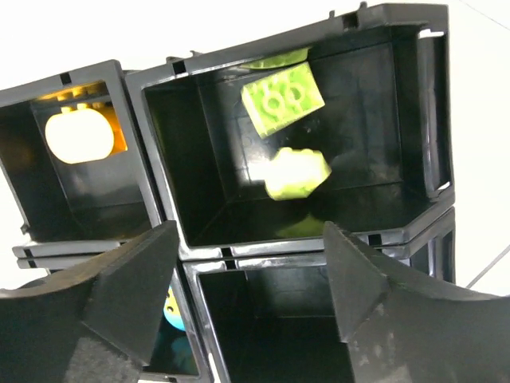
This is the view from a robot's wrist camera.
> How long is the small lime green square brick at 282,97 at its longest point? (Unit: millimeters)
49 mm
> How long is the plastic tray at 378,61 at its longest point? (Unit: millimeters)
181 mm
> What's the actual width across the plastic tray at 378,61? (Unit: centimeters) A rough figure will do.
11 cm
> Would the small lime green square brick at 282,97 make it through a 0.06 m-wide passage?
yes
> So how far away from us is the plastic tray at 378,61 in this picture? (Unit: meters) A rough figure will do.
0.21 m
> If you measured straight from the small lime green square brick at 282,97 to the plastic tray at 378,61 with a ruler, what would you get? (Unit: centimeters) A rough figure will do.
7 cm
